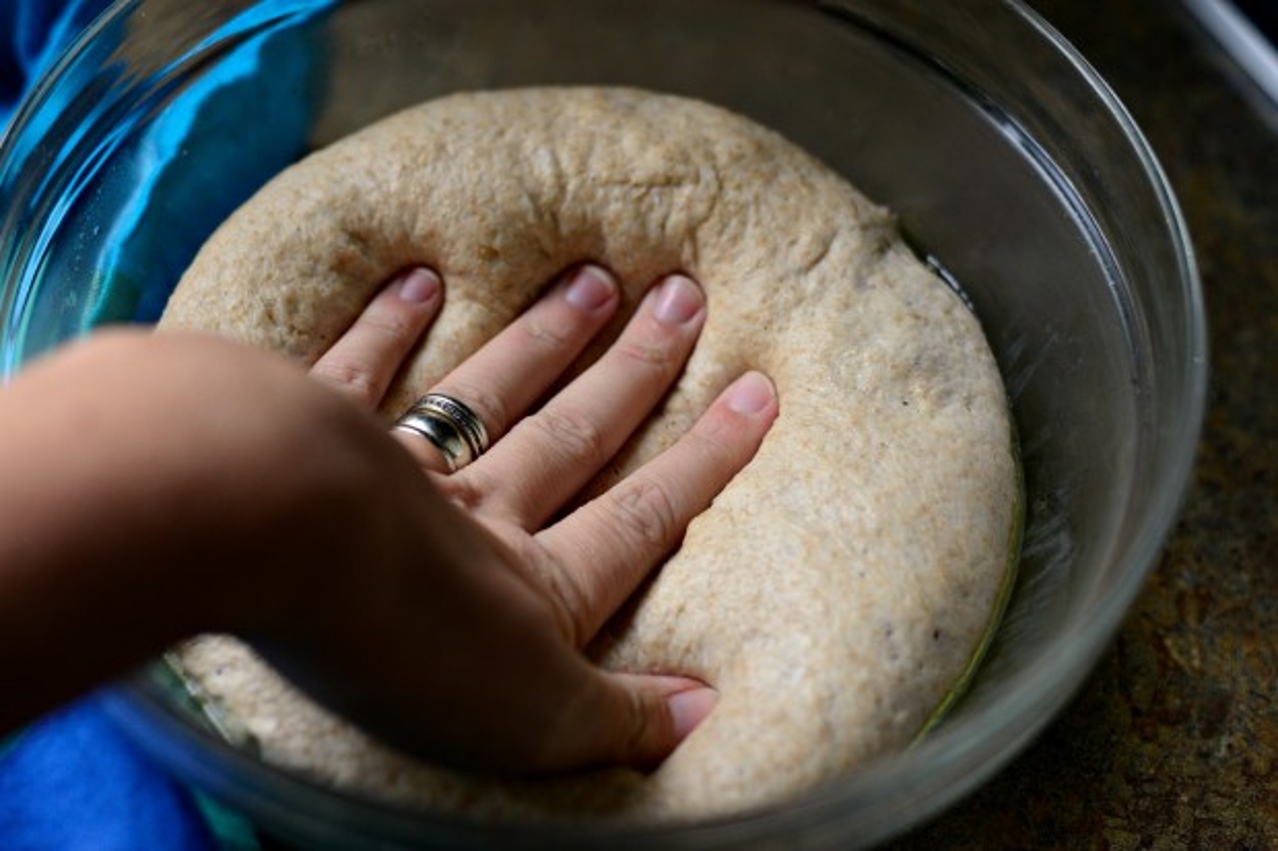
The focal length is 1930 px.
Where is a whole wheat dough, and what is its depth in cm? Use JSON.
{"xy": [782, 540], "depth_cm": 45.4}
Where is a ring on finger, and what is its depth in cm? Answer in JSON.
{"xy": [446, 429], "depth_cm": 47.2}
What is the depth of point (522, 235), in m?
0.506
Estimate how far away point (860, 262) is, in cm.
49.9
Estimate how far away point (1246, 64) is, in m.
0.617
